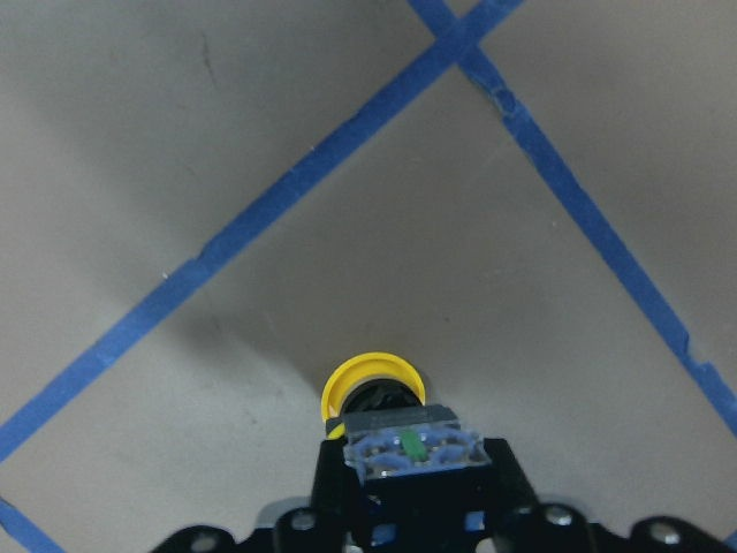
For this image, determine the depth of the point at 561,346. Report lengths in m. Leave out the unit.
0.209

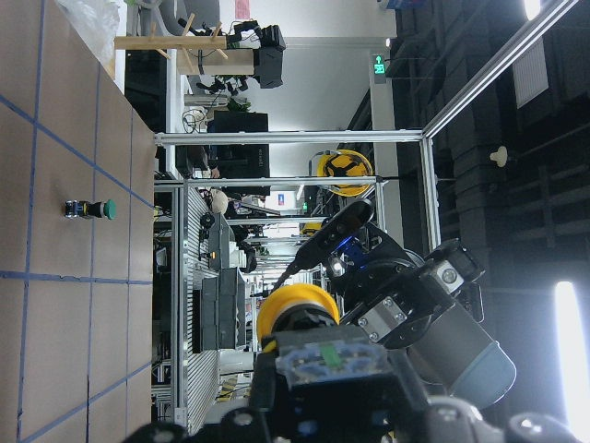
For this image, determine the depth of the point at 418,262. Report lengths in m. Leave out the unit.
0.385

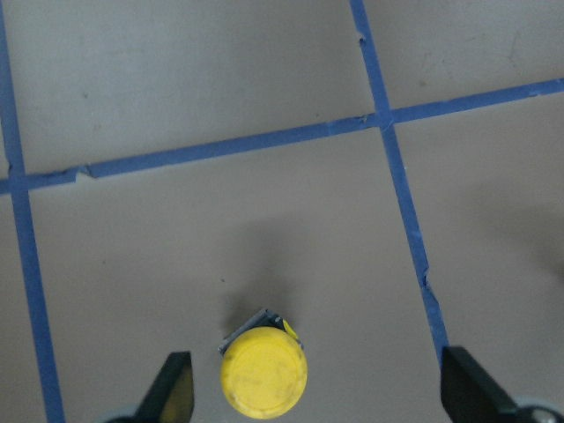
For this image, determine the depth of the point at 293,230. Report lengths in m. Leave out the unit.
0.264

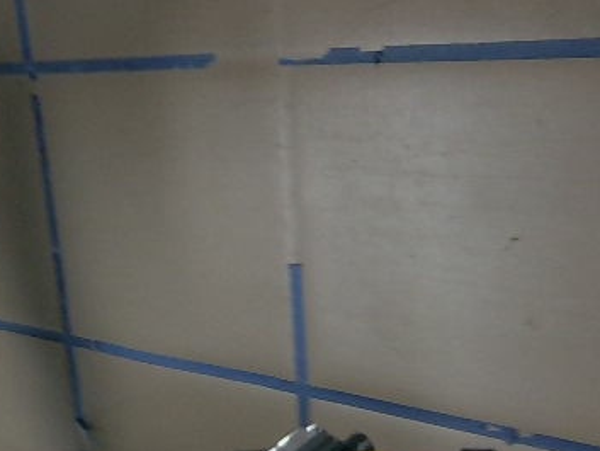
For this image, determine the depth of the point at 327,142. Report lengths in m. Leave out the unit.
0.512

